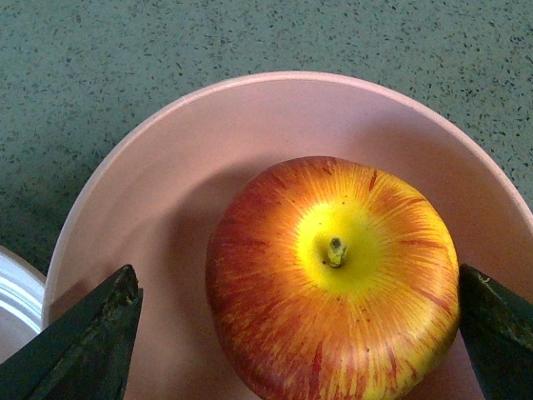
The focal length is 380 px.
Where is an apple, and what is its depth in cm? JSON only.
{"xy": [332, 263], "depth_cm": 9.2}
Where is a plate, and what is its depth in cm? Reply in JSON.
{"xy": [146, 212], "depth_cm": 12.8}
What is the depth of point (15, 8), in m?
0.206
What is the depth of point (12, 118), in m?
0.180
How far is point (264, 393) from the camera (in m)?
0.086
